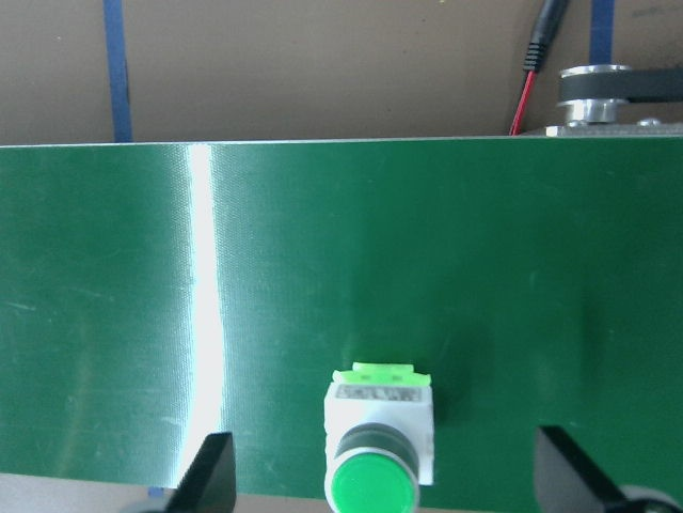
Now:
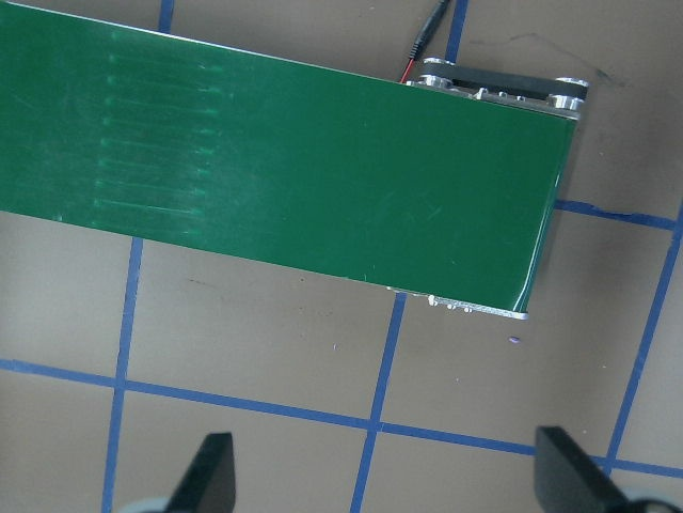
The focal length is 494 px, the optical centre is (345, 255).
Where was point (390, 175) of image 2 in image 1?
[545, 316]
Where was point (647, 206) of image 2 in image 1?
out of view
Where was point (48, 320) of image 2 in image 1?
out of view
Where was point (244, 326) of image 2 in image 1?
out of view
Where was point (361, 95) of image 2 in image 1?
[461, 176]
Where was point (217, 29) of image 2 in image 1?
[198, 99]
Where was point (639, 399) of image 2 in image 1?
out of view
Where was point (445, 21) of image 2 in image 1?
out of view
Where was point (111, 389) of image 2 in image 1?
out of view
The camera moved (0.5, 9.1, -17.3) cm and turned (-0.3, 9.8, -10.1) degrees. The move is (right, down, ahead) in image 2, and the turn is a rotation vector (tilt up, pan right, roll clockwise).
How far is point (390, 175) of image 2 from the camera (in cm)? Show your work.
Same point in image 1: (545, 316)
Lens distortion: small
With the camera's turn undone = (545, 316) rotated by (0.3, -9.8, 10.1) degrees = (440, 336)
Disparity in y = 336 - 175 = 161 px
Pixels from centre = 336 - 255 = 81 px
Depth = (focal length · move down - pixels from centre · move ahead) / disparity = (494 · 9.1 - 81 · (-17.3)) / 161 = (4495.4 - (-1401.3)) / 161 = 5896.7 / 161 = 36.6 cm
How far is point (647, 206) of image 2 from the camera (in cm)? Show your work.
Same point in image 1: out of view, so can't triangulate
Depth ≈ 44.7 cm
